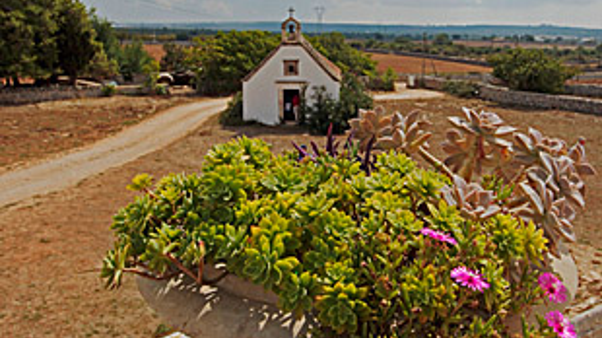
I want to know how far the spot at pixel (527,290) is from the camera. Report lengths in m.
0.912 metres.

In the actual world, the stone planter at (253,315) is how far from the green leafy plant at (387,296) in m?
0.188 metres.

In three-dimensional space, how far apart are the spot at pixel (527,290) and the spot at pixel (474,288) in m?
0.086 metres.

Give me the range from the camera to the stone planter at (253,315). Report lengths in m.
0.892 metres.

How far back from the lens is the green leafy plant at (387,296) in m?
0.883 metres.

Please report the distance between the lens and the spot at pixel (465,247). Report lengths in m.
0.905 metres.

